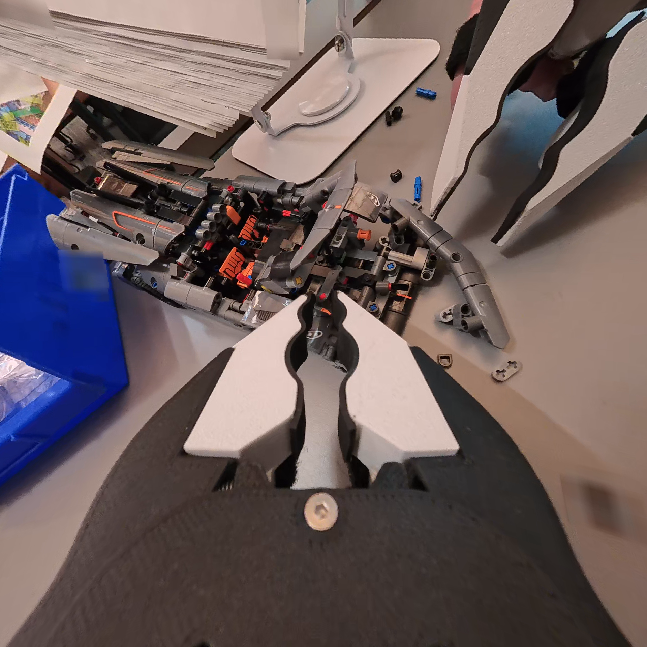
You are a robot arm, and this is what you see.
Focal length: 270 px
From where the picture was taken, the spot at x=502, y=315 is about 16.3 cm away.
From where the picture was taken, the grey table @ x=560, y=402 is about 13.7 cm away.
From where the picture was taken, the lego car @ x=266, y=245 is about 19.6 cm away.
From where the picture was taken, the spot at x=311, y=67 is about 36.3 cm away.
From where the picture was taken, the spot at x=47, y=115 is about 16.0 cm away.
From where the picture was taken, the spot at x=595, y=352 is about 14.0 cm away.
